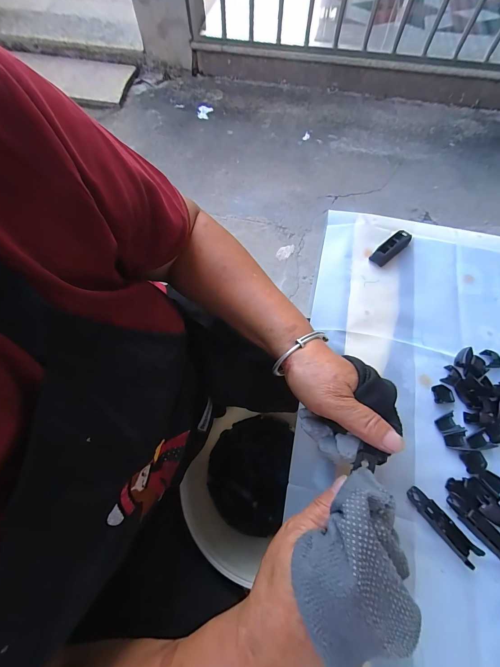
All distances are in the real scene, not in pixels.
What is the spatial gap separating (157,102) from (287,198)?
78.8cm

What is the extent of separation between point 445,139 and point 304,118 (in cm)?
58.0

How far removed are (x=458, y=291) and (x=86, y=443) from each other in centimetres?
44.7

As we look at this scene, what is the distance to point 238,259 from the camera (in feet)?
0.99

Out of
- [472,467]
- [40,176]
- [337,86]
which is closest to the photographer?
[40,176]

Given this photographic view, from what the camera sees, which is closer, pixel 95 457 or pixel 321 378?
pixel 95 457

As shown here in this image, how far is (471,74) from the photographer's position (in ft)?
3.77

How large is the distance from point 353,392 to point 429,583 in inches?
7.07

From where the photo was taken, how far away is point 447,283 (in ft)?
1.30

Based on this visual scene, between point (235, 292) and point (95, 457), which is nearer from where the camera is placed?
point (95, 457)

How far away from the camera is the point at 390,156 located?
1.19 metres

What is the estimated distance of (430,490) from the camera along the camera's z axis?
0.28 metres

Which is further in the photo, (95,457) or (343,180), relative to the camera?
(343,180)

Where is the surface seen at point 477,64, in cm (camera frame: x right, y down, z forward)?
(86.2, -102.3, 111.8)

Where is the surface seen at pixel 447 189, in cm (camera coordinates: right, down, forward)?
(74.5, -54.8, 112.1)

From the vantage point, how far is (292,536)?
0.21 meters

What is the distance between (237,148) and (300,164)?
264 millimetres

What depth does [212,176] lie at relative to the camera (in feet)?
3.79

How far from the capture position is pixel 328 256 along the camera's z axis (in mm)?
423

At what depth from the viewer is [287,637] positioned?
180 mm

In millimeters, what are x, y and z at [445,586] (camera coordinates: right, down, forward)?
(164, 212, 254)

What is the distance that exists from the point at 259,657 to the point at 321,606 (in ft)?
0.17

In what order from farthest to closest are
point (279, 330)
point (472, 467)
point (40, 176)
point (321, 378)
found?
point (472, 467) > point (279, 330) > point (321, 378) > point (40, 176)
